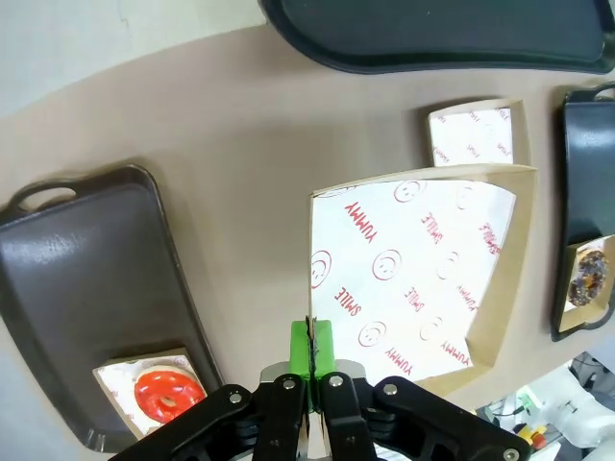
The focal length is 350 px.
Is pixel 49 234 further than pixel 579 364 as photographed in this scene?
No

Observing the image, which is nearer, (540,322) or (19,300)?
(19,300)

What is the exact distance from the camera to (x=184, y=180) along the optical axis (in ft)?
1.081

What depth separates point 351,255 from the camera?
0.148m

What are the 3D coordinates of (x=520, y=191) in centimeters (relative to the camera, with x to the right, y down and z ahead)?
(12.4, -2.5, 17.5)

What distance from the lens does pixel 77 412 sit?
0.398 meters

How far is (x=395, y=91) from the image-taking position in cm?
32.7

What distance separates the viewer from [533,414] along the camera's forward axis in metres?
0.663

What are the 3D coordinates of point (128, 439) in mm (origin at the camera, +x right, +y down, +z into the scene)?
(-276, 316, 423)

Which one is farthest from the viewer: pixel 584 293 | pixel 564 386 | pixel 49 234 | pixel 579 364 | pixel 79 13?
pixel 579 364

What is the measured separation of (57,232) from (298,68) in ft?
1.042

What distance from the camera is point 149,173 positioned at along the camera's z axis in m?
0.301

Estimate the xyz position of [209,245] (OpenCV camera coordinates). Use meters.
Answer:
(-0.102, 0.010, 0.353)

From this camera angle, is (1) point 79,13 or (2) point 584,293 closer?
(1) point 79,13

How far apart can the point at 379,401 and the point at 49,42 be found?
439 millimetres

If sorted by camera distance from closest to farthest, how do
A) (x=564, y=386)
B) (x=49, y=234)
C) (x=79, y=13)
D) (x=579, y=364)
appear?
(x=79, y=13) < (x=49, y=234) < (x=564, y=386) < (x=579, y=364)

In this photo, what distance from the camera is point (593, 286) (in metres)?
0.403

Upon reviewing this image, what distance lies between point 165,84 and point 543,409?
0.963 meters

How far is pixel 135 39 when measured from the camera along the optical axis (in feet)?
0.928

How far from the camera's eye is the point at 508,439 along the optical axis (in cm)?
6.7

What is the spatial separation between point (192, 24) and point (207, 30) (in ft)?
0.055

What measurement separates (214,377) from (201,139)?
283mm

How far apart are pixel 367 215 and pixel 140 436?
444 mm
